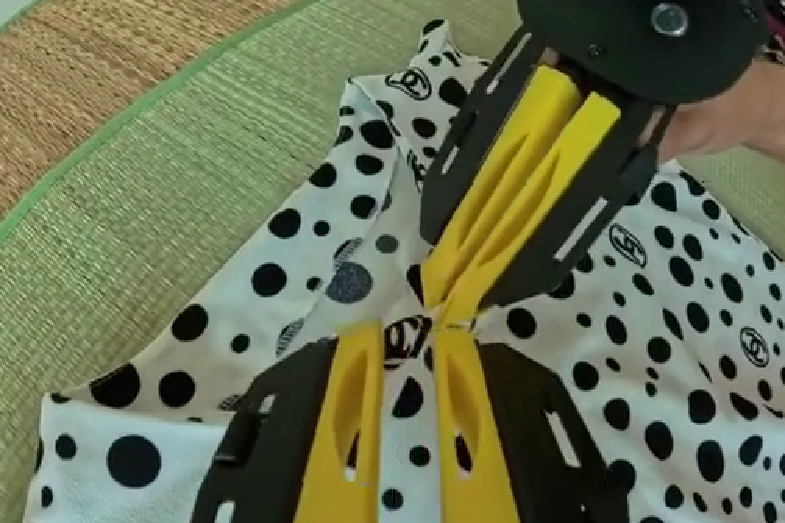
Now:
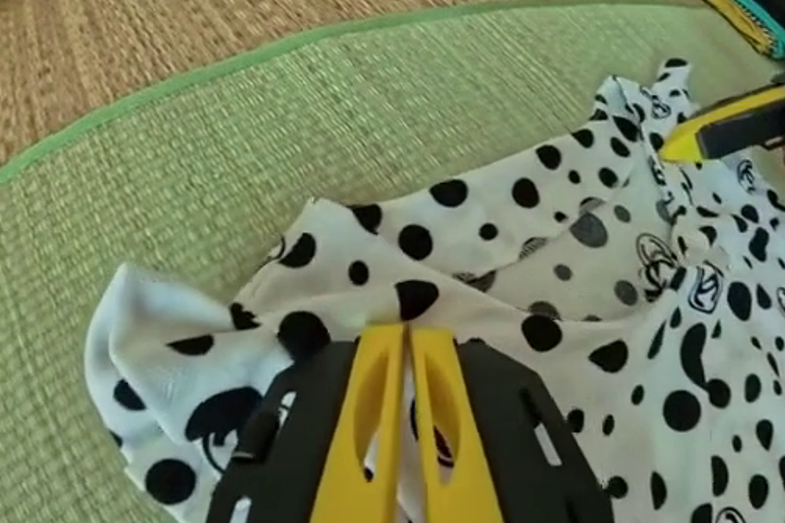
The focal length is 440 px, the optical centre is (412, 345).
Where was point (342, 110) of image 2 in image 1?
[78, 263]
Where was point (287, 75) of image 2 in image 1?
[29, 241]
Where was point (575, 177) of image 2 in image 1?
[318, 227]
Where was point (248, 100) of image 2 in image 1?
[4, 289]
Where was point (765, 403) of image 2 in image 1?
[608, 383]
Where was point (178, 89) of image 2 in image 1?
out of view
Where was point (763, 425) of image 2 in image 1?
[613, 406]
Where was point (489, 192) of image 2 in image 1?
[222, 296]
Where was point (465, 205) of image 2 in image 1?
[201, 322]
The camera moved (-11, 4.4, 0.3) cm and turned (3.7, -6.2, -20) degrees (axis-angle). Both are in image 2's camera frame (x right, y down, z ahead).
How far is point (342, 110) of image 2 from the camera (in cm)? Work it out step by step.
In image 1: (78, 263)
Lens distortion: too large to triangulate
Estimated depth: about 24.1 cm
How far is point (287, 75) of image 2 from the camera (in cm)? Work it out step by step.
In image 1: (29, 241)
Lens distortion: too large to triangulate
Estimated depth: about 24.2 cm
